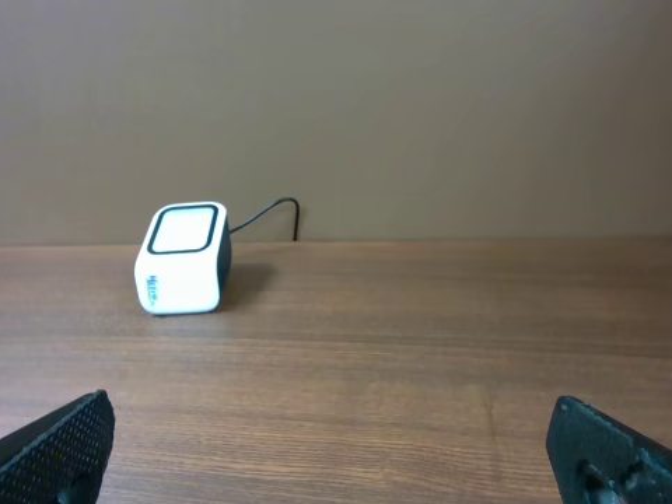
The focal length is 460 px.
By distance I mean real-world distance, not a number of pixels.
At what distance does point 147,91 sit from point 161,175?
0.111 metres

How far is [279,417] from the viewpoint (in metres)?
0.345

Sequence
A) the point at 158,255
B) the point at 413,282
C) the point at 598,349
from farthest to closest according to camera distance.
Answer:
1. the point at 413,282
2. the point at 158,255
3. the point at 598,349

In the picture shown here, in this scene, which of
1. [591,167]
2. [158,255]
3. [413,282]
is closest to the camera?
[158,255]

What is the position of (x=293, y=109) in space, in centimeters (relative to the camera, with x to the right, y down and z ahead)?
(-5.3, -17.7, 56.5)

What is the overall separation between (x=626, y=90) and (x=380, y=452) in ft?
1.592

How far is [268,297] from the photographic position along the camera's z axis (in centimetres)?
51.2

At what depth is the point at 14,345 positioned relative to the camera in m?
0.459

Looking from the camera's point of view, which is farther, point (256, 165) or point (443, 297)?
point (256, 165)

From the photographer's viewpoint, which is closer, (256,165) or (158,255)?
(158,255)

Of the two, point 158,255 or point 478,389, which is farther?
point 158,255

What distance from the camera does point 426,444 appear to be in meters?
0.315

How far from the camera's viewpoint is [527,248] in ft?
1.902

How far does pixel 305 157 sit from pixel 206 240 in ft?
0.584

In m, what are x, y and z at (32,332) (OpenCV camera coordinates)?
(-0.325, 0.086, 0.479)

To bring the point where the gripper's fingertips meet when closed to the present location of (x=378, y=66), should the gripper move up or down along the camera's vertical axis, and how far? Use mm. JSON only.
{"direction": "up", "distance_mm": 252}

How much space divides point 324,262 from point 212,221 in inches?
5.87

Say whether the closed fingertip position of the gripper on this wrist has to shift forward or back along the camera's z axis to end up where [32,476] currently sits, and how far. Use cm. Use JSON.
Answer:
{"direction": "back", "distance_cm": 2.5}

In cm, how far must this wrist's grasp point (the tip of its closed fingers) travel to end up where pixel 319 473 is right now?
23.2

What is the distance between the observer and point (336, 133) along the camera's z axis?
0.573 meters

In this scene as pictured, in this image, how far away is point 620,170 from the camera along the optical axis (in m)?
0.556

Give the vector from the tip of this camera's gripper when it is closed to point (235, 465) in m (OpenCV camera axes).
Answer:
(-0.067, 0.112, 0.214)

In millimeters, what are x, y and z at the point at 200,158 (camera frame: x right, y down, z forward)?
(-182, -125, 608)

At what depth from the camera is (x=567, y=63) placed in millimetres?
510

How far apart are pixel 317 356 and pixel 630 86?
1.514ft

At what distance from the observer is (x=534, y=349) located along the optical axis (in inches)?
15.69

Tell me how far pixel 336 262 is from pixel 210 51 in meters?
0.300
